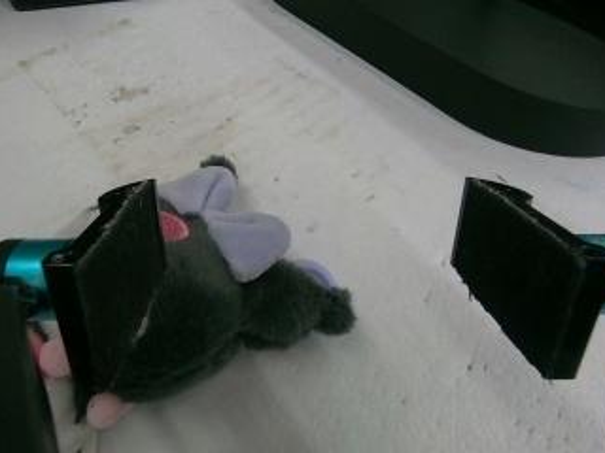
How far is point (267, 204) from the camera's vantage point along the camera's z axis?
0.185 metres

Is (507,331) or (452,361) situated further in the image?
(452,361)

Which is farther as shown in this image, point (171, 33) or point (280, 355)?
point (171, 33)

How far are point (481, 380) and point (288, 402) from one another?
0.068 m

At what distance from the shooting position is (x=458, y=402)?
0.142m

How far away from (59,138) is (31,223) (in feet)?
0.176

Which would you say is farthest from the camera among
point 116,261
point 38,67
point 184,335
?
point 38,67

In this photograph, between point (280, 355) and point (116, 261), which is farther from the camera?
point (280, 355)

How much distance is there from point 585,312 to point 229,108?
18.9 cm

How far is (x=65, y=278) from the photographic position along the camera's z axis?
0.213 ft

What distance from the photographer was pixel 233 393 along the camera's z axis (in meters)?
0.139

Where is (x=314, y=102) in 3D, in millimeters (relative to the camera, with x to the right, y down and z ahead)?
(6, -68, 226)

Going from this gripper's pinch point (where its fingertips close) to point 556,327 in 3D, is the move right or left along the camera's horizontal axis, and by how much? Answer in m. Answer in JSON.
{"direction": "right", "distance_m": 0.044}

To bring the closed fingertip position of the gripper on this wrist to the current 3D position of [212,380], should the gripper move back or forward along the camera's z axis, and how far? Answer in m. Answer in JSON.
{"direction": "forward", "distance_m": 0.029}

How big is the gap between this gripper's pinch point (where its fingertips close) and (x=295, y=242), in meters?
0.062

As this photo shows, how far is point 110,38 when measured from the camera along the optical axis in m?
0.255

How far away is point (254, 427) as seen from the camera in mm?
134

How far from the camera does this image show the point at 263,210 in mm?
183

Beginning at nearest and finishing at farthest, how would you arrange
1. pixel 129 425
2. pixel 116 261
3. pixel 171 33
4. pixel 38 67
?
1. pixel 116 261
2. pixel 129 425
3. pixel 38 67
4. pixel 171 33

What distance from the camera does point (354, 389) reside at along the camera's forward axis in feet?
0.468

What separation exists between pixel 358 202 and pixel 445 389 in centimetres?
8.4

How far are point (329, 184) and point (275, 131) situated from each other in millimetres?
44

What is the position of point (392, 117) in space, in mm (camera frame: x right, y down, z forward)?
(47, -58, 222)

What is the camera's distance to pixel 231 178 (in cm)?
14.3

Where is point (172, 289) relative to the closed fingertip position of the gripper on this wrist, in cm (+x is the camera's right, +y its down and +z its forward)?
(-3.6, 1.1, -0.5)

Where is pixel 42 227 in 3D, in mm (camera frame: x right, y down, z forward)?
(-114, 0, 172)

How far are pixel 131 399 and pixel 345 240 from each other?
0.333 feet
